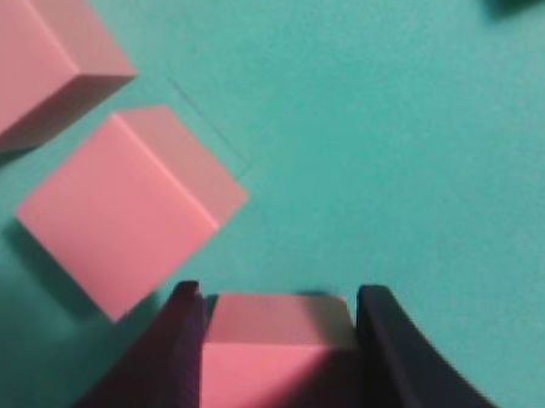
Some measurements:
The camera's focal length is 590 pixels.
I'd like to know which is nearer the camera: the surface at column 278, row 360 or the surface at column 77, row 117. Answer in a sentence. Of the surface at column 77, row 117 and the surface at column 278, row 360, the one nearer the lens is the surface at column 278, row 360.
is the surface at column 432, row 86 nearer to camera compared to the surface at column 22, row 63
(yes/no) no
How much distance separates the camera from the surface at column 256, row 237? Answer in a sentence. From where the picture was taken, the surface at column 256, row 237 is about 14.6 cm away.
How long would a straight line from the surface at column 371, row 242 to the surface at column 256, row 237 be? Answer in a sentence. distance from the surface at column 371, row 242 to the surface at column 256, row 237 is roughly 2.8 cm
Is the surface at column 360, row 122 more than 30 cm from where the picture was taken? (yes/no) no
Depth estimate for the surface at column 371, row 242, please. Answer in a sentence. Relative to the camera, the surface at column 371, row 242 sits at a depth of 14.3 cm.
